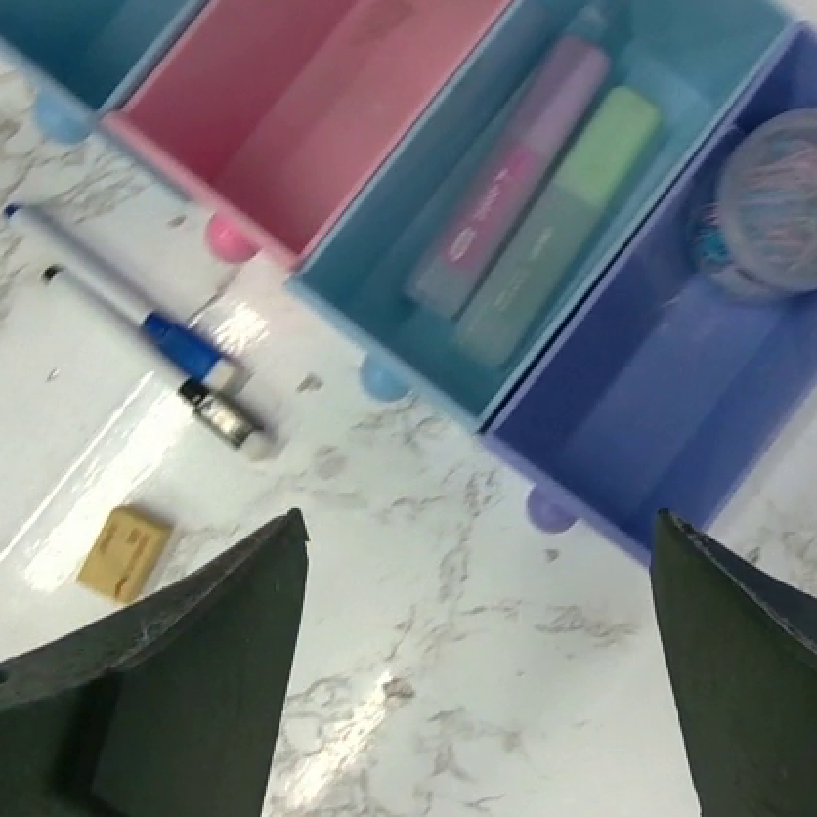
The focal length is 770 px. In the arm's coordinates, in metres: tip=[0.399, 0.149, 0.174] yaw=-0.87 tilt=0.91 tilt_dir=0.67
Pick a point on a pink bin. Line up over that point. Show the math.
Pink bin: pixel (309, 63)
Where the gripper would land: (468, 499)
Gap right in the picture ≈ -0.062 m
Gap up in the picture ≈ 0.174 m
Picture right, in the arm's axes = (cos(yaw), sin(yaw)) = (cos(-0.87), sin(-0.87)) = (0.645, -0.764)
Picture up, in the arm's axes = (-sin(yaw), cos(yaw)) = (0.764, 0.645)
Move = gap right × picture right + gap up × picture up = -0.062 × (0.645, -0.764) + 0.174 × (0.764, 0.645) = (0.093, 0.160) m
Goal = tip + move = (0.399, 0.149) + (0.093, 0.160) = (0.492, 0.309) m
Length of the move = √(0.093² + 0.160²) = 0.185 m
Lined up already (within 0.02 m)? 0.185 ≥ 0.02, so no
